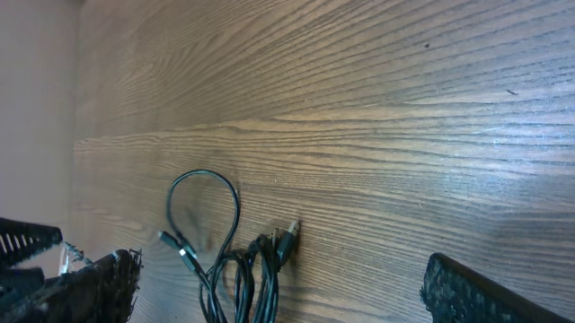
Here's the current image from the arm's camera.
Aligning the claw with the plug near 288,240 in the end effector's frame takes 0.003 meters right and 0.115 meters down.
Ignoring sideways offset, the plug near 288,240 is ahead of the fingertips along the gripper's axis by 0.150 meters.
